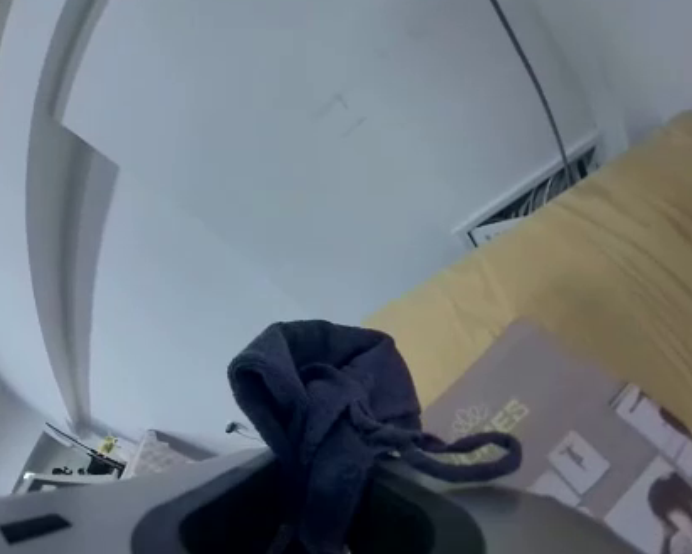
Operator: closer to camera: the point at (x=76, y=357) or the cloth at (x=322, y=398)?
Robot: the cloth at (x=322, y=398)
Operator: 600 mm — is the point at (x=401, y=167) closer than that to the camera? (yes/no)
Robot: yes
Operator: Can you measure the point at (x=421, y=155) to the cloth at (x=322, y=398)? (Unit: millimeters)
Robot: about 405 mm
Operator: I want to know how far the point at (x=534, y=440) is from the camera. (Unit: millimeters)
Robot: about 114 mm
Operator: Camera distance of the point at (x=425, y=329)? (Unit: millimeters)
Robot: about 287 mm
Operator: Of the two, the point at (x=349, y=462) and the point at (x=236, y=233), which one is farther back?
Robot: the point at (x=236, y=233)
